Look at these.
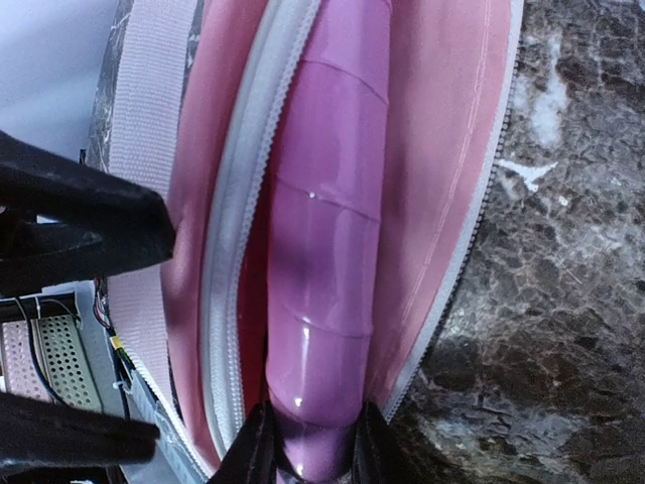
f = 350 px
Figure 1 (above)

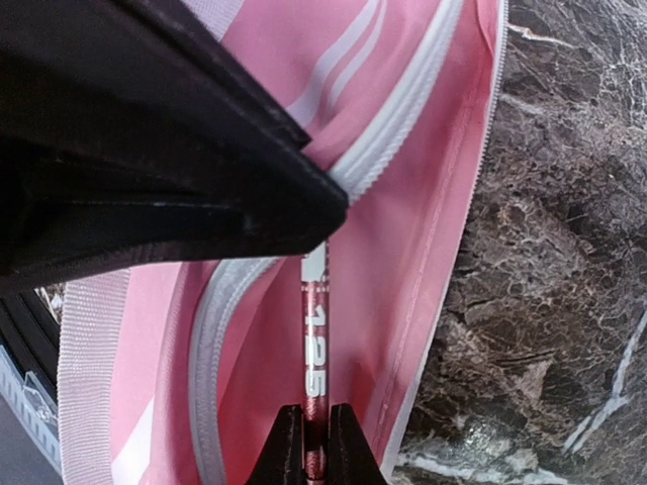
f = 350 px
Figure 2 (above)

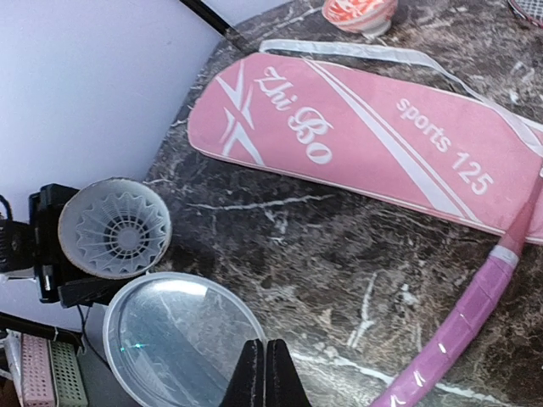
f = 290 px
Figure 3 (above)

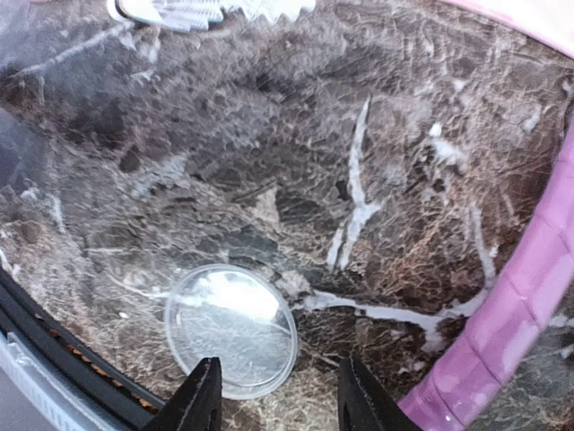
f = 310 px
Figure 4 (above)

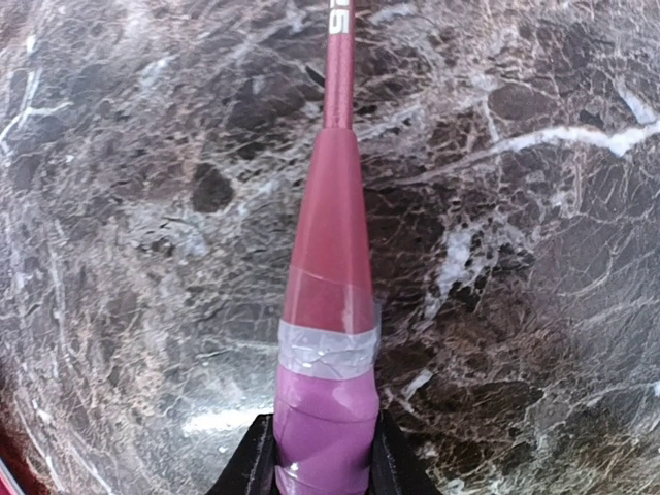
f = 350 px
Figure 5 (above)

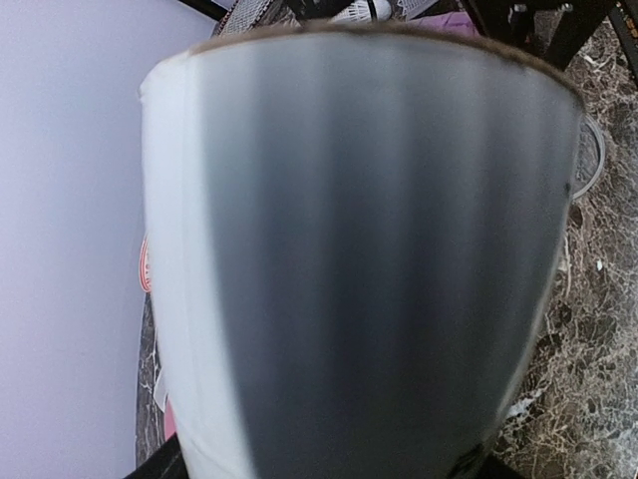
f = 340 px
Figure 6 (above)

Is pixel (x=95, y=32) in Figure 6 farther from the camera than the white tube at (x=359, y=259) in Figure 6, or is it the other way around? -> pixel (x=95, y=32) in Figure 6
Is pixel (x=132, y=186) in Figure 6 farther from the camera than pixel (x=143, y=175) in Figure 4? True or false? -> True
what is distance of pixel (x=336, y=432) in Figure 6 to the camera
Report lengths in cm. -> 6
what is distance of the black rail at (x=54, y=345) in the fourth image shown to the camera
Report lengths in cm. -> 18
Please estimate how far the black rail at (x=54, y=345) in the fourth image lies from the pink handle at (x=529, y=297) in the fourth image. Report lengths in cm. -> 29
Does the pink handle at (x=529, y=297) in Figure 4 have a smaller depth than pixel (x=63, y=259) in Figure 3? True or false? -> True
